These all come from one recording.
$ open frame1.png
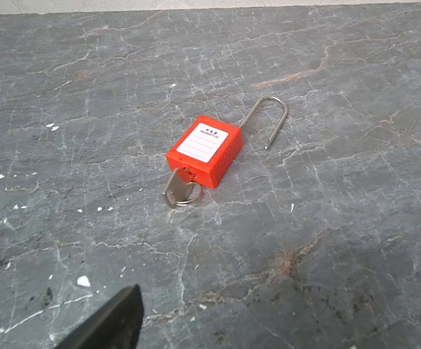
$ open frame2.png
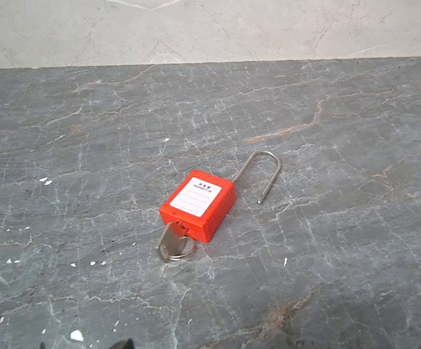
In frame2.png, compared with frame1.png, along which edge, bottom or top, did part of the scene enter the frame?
top
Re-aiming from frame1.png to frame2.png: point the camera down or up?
up
